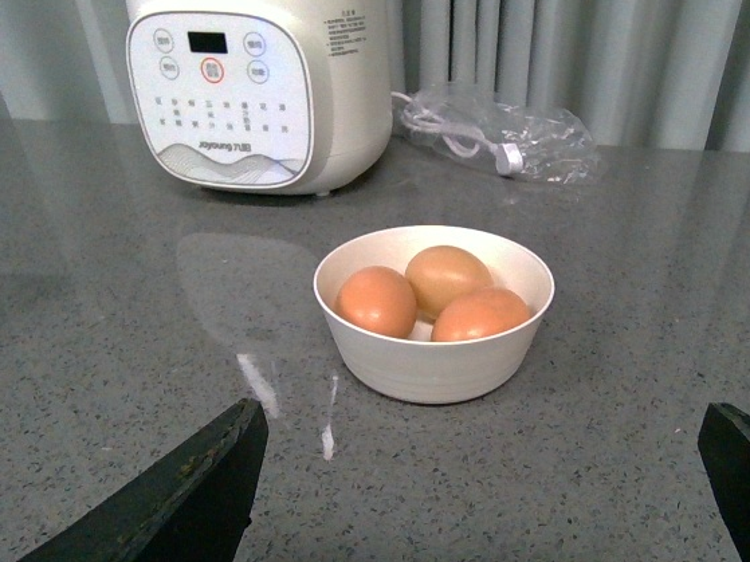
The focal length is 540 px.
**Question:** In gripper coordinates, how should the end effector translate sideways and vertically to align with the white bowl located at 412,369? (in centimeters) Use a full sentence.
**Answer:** In the end effector's frame, pointing the fingers straight at the white bowl located at 412,369 calls for a shift of 1.6 cm left and 7.6 cm down.

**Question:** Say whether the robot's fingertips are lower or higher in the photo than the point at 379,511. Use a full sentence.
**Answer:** The robot's fingertips are higher in the photo.

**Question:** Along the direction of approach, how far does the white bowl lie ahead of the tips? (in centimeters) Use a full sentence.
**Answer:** Along the tool axis, the white bowl sits beyond the tool tip by 11.1 cm.

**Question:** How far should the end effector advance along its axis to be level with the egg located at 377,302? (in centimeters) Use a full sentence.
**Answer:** Along where the gripper points, the separation between its tips and the egg located at 377,302 is 15.2 cm.

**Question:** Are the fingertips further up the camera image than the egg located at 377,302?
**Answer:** No.

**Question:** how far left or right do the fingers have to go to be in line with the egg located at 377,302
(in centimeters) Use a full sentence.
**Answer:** The lateral move that lines the hand up with the egg located at 377,302 is 3.5 cm left.

